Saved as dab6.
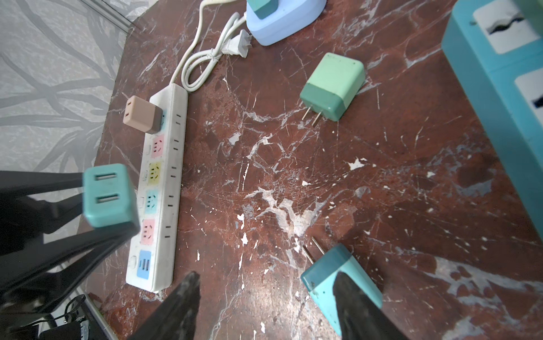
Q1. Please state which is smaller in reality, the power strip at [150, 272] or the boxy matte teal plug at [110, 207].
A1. boxy matte teal plug

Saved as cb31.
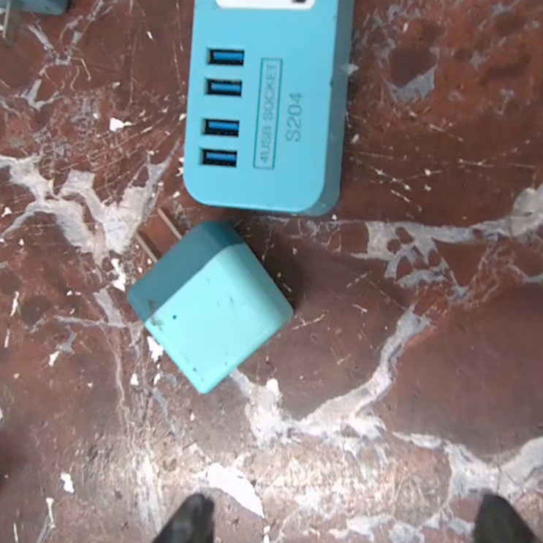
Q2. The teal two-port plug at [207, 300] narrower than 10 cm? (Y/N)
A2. Y.

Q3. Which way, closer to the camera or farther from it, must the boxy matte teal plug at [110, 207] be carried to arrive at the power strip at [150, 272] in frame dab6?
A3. farther

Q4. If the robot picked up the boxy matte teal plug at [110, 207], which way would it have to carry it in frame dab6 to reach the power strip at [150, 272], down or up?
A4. down

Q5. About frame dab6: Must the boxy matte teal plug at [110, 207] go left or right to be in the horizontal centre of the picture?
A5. right

